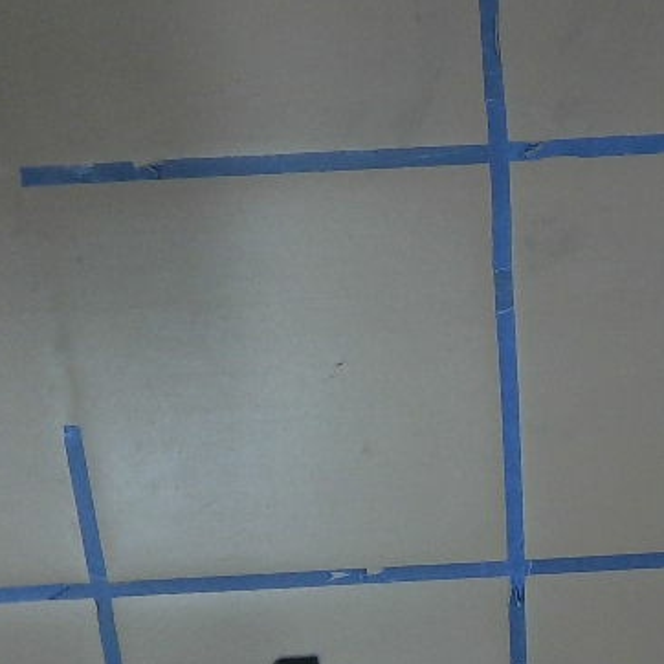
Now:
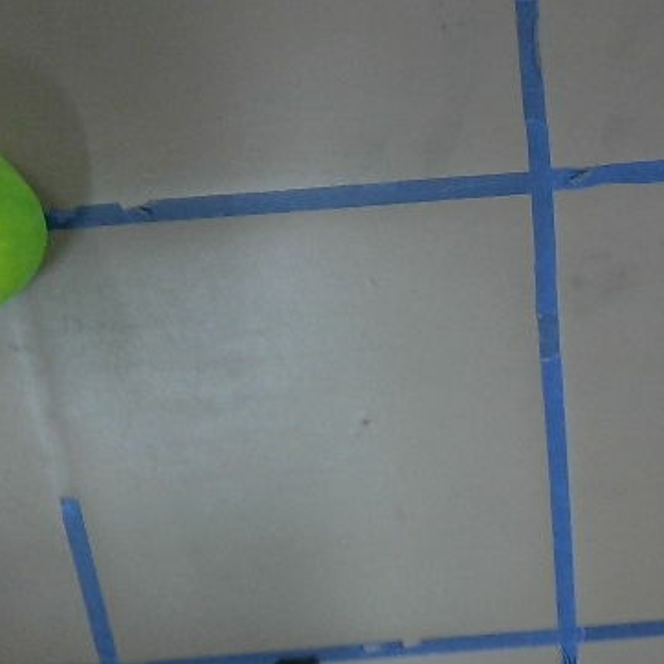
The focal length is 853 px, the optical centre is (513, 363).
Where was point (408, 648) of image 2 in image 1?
[371, 575]
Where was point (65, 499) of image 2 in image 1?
[67, 427]
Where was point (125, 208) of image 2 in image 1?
[137, 166]
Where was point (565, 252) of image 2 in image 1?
[519, 215]
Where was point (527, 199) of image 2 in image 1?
[486, 168]
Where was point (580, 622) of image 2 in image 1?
[528, 556]
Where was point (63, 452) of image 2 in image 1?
[69, 383]
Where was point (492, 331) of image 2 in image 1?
[454, 284]
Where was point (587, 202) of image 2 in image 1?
[539, 172]
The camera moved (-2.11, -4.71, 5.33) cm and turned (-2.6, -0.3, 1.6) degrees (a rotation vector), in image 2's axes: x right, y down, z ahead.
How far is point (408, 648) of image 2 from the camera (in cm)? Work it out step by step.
In image 1: (371, 575)
Lens distortion: small
Without the rotation = (371, 575) rotated by (2.6, 0.3, -1.6) degrees = (382, 538)
Disparity in y = 538 − 648 = -110 px
Pixels from centre = 538 − 363 = 175 px
Depth = (focal length × move down − pixels from centre × move ahead) / disparity = (853 × (-4.71) − 175 × 5.33) / (-110) = (-4017.63 − 932.75) / (-110) = -4950.38 / (-110) = 45.0 cm
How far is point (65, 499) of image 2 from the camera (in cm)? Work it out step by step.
In image 1: (67, 427)
Lens distortion: small
Without the rotation = (67, 427) rotated by (2.6, 0.3, -1.6) degrees = (75, 400)
Disparity in y = 400 − 499 = -99 px
Pixels from centre = 400 − 363 = 37 px
Depth = (focal length × move down − pixels from centre × move ahead) / disparity = (853 × (-4.71) − 37 × 5.33) / (-99) = (-4017.63 − 197.21) / (-99) = -4214.84 / (-99) = 42.6 cm
